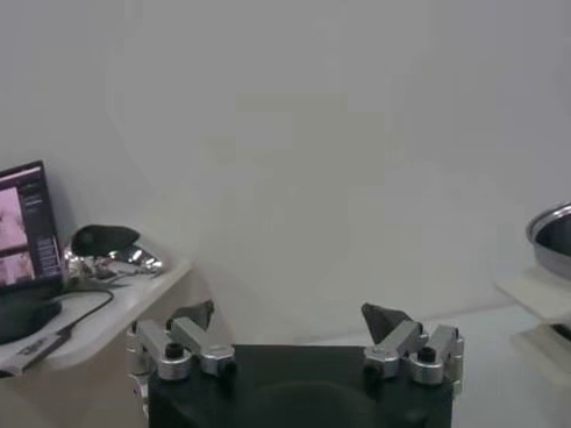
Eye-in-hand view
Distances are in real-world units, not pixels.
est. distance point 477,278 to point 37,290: 805 millimetres
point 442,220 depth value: 662 millimetres
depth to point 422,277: 679 millimetres
